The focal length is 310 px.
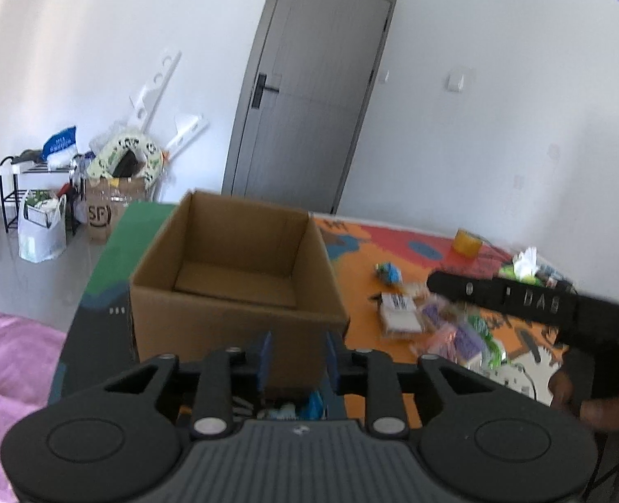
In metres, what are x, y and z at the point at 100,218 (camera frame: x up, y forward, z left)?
(0.202, 1.459, 1.203)

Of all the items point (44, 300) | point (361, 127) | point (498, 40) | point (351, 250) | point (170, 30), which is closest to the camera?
point (351, 250)

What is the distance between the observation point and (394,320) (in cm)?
36.3

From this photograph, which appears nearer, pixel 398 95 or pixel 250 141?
pixel 398 95

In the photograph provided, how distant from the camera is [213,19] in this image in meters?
1.392

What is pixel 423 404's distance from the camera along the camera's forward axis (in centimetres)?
8.1

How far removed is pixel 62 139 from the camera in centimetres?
132.2

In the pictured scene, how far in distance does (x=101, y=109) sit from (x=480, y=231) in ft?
7.127

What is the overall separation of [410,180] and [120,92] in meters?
1.797

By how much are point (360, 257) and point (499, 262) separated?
1.810ft

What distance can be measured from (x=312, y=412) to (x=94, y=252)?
1.779m

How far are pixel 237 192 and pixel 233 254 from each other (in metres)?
1.744

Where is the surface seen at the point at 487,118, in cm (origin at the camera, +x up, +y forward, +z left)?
(58.9, 108.6, -78.3)

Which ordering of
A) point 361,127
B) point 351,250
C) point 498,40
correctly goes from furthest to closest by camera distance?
point 361,127, point 498,40, point 351,250

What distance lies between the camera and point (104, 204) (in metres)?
1.427

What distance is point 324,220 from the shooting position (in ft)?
2.216

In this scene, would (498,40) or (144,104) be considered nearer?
(498,40)

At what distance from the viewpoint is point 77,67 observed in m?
1.210

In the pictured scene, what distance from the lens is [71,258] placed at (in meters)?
1.362

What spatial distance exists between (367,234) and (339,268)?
21.4 cm

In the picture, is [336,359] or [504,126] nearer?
[336,359]

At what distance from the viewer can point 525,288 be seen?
125mm

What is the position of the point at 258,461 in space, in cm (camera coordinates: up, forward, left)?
(-3.9, 4.7, 0.9)
